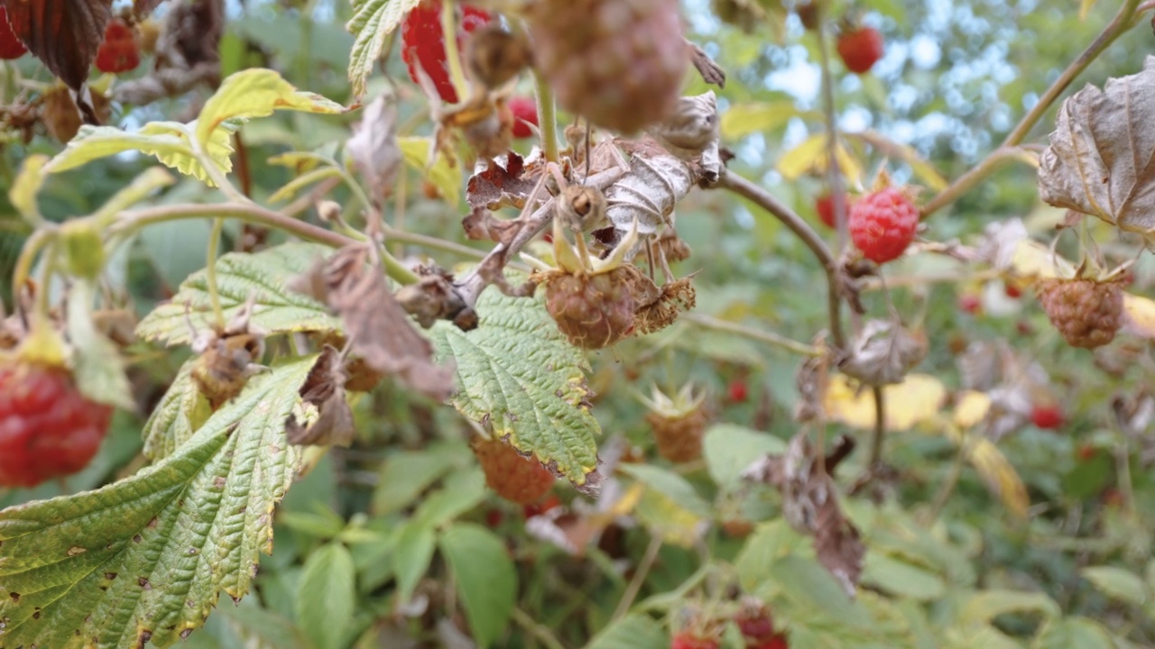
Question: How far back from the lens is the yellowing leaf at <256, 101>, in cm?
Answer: ~14.8 centimeters.

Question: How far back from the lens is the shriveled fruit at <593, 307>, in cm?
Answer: ~13.6 centimeters.

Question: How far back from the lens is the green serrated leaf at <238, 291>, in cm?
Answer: ~18.9 centimeters.

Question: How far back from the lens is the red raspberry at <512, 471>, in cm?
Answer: ~19.7 centimeters.

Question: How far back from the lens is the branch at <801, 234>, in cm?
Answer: ~19.7 centimeters.

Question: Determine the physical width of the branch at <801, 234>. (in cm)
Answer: ~0.3 centimeters.

